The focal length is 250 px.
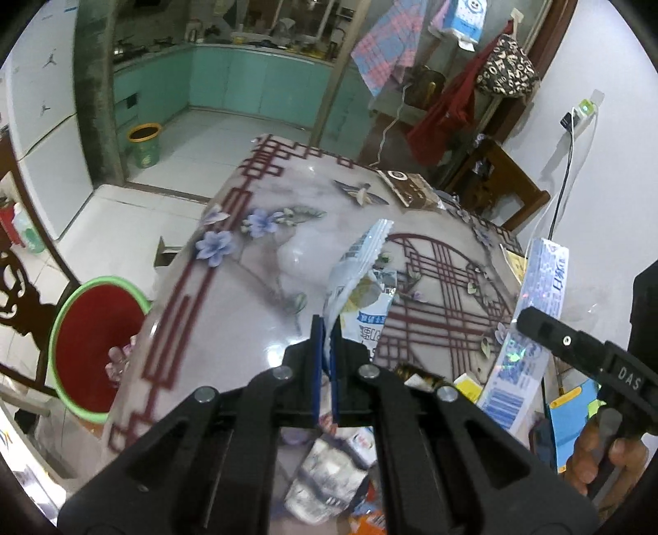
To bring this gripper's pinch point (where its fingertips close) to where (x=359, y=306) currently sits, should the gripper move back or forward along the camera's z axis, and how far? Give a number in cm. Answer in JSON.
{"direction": "forward", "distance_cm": 2.7}

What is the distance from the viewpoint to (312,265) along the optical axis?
0.38 metres

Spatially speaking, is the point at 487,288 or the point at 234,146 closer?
the point at 487,288

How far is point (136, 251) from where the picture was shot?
3.396 ft

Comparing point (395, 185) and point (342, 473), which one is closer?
point (342, 473)

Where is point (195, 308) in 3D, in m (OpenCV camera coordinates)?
(-0.167, 0.063, 0.284)

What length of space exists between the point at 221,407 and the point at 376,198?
1.767 feet

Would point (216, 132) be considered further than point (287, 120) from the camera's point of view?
No

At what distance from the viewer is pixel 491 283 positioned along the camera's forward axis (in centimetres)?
50.7

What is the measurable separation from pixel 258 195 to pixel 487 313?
512 mm

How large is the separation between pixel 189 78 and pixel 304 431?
9.415 feet

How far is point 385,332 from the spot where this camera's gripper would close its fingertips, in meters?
0.24

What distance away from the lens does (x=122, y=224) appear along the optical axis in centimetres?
108.4

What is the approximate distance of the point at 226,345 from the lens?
0.27 m

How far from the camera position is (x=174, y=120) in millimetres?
1861

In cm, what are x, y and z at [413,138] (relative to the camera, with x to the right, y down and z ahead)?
(35.2, -49.4, 91.7)

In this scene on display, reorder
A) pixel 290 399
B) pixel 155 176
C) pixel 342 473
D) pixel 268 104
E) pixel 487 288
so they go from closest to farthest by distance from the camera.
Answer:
pixel 290 399, pixel 342 473, pixel 487 288, pixel 155 176, pixel 268 104

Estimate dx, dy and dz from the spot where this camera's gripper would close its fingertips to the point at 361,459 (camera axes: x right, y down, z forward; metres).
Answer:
(0.034, 0.165, 0.060)

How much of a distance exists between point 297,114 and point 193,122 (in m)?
1.02

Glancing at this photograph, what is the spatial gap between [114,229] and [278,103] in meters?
1.86

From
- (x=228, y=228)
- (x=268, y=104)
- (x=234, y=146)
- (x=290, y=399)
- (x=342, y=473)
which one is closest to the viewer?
(x=290, y=399)

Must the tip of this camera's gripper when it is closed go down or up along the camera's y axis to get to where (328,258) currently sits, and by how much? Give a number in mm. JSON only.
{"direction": "up", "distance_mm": 34}

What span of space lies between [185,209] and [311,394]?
4.935 ft

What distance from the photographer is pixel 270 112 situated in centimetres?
218.6

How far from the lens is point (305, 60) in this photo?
1757mm

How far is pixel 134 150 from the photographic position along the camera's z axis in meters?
1.26

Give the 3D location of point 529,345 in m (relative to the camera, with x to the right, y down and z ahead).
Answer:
(0.125, 0.054, 0.112)
